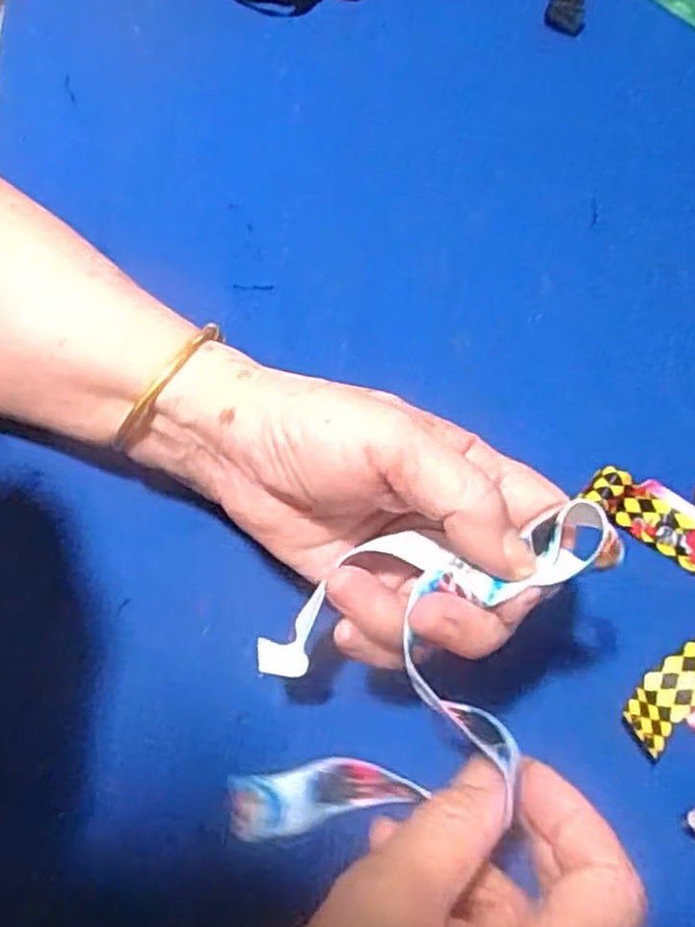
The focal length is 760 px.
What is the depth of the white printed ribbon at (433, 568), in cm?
26.8
